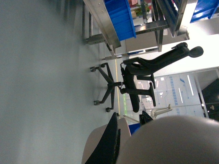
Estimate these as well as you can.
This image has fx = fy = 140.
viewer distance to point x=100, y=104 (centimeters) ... 169
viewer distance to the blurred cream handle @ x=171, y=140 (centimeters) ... 7
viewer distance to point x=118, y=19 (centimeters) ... 102
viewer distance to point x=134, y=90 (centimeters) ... 149
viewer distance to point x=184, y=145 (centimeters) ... 6
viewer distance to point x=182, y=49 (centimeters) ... 141
